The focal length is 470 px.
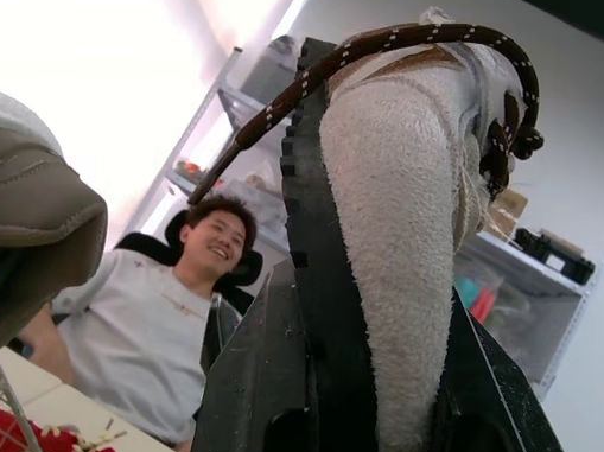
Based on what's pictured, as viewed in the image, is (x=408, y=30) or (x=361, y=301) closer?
(x=361, y=301)

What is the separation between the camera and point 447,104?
0.246 feet

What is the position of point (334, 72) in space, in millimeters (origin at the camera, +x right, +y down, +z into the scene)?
(7, -32, 98)

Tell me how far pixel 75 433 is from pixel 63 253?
1.194 feet

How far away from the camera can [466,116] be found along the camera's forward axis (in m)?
0.089

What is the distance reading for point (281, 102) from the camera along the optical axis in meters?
0.103

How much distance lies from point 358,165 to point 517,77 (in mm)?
67

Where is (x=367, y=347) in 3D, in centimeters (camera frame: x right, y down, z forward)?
(0.8, 1.6, 6.0)

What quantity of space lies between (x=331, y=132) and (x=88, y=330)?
45.37 inches

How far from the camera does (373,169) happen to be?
0.216ft

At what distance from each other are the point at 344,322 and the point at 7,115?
0.186m

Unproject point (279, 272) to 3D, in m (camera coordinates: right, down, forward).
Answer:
(-0.004, 0.008, 0.080)

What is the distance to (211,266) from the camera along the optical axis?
4.015 feet

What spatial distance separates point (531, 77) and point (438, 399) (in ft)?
0.283

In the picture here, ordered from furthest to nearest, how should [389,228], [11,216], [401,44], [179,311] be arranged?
[179,311]
[11,216]
[401,44]
[389,228]

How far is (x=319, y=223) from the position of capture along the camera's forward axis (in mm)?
72

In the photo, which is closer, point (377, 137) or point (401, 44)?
point (377, 137)

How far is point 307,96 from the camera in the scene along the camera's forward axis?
0.325 ft

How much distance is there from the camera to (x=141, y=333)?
3.529ft

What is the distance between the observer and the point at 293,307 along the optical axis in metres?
0.071

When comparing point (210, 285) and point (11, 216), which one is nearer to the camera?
point (11, 216)

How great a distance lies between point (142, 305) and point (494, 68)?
1.130m

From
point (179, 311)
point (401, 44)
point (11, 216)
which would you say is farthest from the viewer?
point (179, 311)
